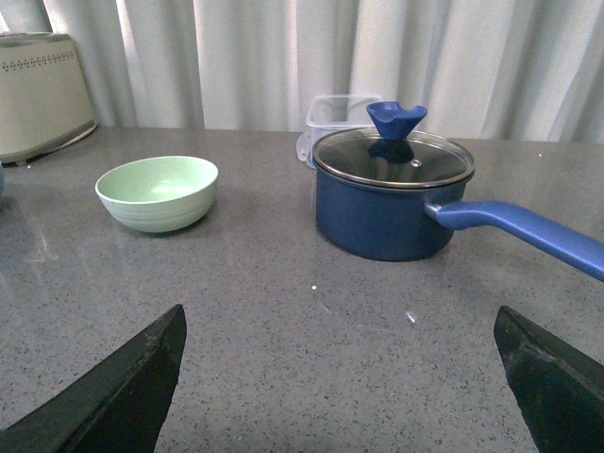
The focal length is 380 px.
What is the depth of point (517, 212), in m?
0.281
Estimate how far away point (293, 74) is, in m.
0.727
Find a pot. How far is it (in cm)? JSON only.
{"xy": [391, 205], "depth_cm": 35.0}
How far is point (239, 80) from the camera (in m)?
0.742
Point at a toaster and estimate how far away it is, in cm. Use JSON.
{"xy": [44, 101], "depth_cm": 64.9}
